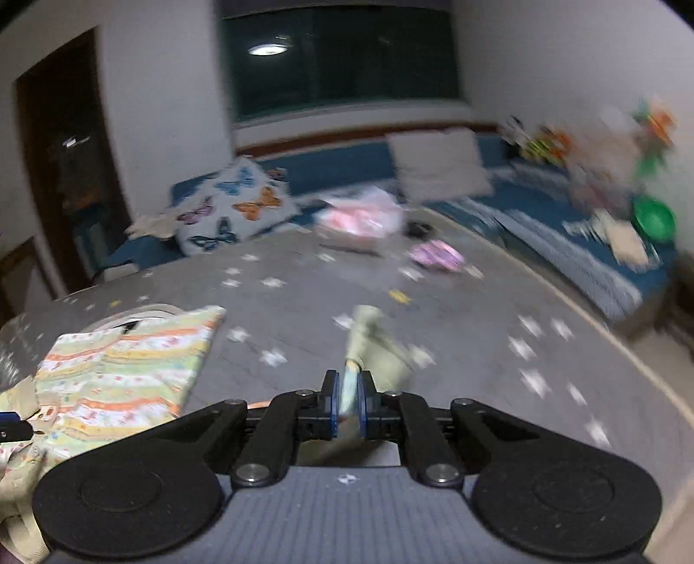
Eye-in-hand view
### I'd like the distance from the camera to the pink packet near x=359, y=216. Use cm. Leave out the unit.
49.8

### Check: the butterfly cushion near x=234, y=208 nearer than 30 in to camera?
no

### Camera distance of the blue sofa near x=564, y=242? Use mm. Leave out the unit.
1150

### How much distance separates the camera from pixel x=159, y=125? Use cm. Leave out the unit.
158.0

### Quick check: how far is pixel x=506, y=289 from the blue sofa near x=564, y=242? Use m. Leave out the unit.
1.097

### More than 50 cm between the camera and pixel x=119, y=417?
no

